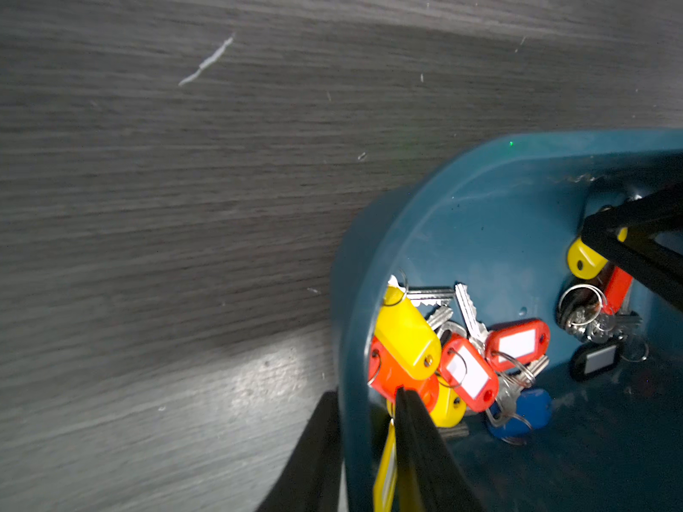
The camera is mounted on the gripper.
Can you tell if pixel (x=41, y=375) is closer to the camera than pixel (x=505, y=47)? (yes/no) yes
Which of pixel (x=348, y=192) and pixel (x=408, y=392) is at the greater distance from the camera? Probably pixel (x=348, y=192).
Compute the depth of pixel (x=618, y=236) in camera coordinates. It's roughly 5.2 inches from the lens.
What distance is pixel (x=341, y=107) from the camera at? Estimated at 4.4 inches.
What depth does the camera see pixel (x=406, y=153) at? Roughly 4.9 inches from the viewpoint.
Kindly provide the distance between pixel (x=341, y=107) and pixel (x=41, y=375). My estimate is 5.2 inches.
